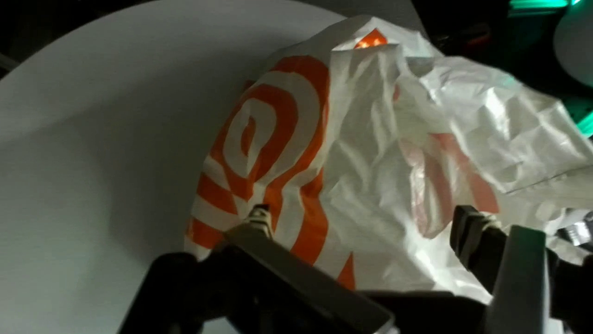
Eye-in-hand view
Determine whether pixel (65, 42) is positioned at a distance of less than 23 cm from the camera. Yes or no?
No
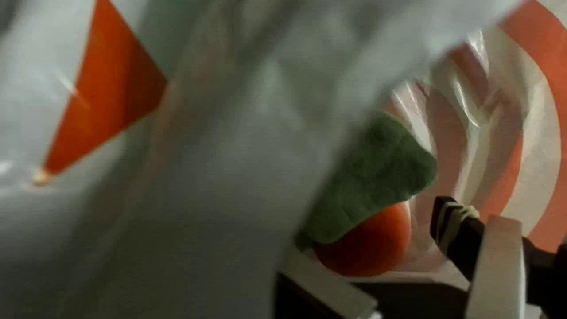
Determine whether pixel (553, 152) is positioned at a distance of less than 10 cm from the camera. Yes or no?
No
